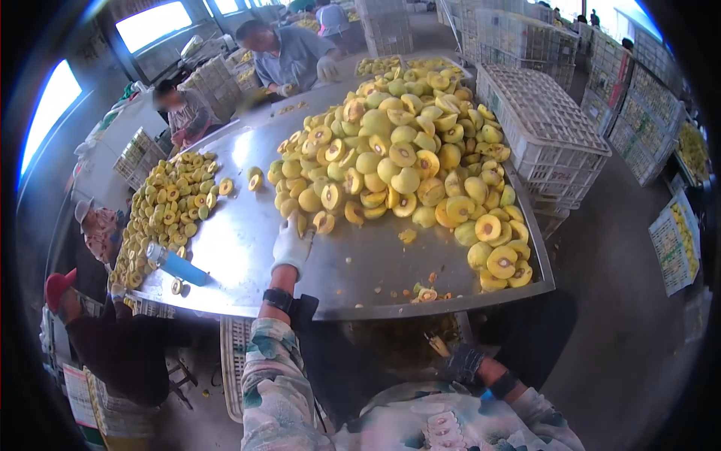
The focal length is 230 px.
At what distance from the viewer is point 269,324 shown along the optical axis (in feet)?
1.093

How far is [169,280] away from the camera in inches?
25.83

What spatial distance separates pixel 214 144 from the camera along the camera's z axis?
43.72 inches

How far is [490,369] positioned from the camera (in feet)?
1.077

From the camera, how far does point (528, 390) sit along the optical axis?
27.0 cm

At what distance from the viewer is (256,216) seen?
2.268ft

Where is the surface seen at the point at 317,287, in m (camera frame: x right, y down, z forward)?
(-0.121, 0.129, 0.530)

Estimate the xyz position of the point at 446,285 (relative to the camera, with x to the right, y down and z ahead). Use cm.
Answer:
(17.1, 11.4, 47.1)

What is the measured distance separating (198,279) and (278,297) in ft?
1.477

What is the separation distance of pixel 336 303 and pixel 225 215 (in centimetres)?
56.3

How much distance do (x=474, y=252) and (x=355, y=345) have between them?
1.313 ft

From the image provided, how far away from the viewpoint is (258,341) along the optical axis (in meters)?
0.310

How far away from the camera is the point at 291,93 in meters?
1.037

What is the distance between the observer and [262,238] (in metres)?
0.645

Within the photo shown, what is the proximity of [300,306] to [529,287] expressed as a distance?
458mm

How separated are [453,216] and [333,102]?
0.794m

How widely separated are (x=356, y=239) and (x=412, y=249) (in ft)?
0.477

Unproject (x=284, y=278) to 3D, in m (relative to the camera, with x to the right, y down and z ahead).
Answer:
(-0.155, 0.084, 0.405)
